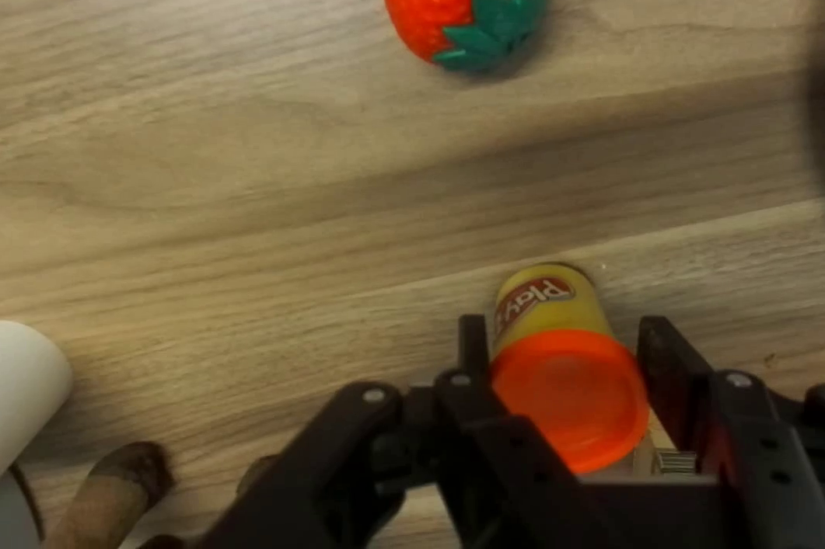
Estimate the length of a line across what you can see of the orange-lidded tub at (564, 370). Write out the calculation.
Physical size ≈ 7.1 cm
Edge pixels: (510, 277), (613, 463)
Size in the image = sqrt((613 - 510)^2 + (463 - 277)^2) = 213 px
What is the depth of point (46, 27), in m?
0.184
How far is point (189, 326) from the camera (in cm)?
23.1
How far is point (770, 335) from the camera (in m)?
0.213
